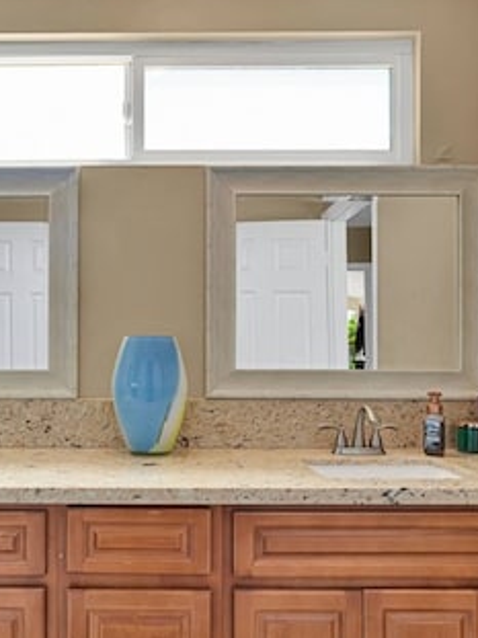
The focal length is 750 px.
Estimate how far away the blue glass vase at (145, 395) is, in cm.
214.6
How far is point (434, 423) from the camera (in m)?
2.20
